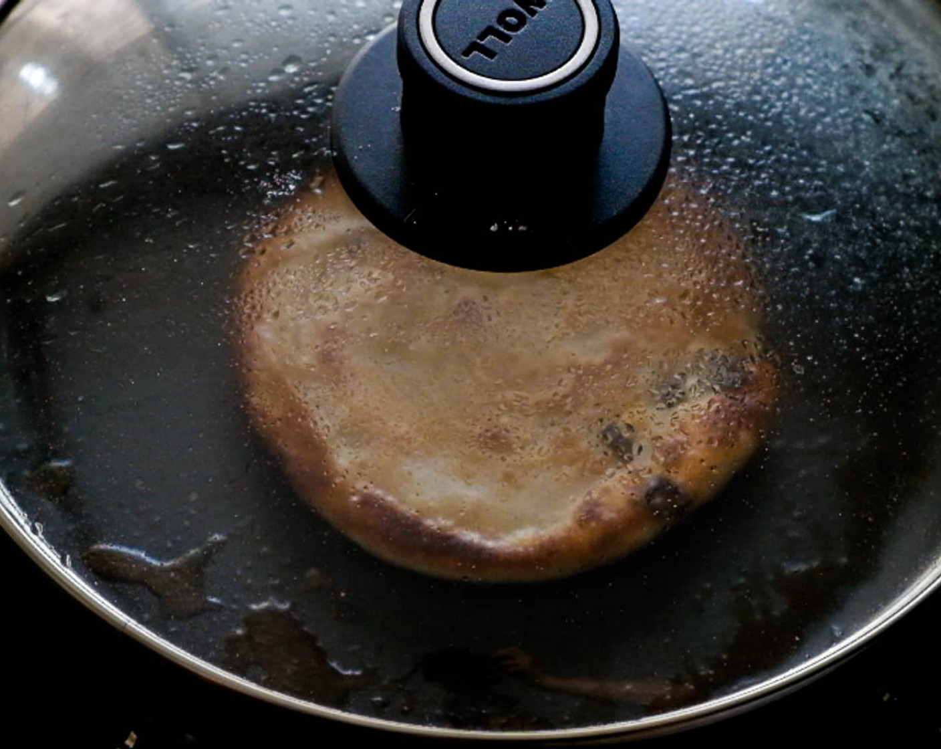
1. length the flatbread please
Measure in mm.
150
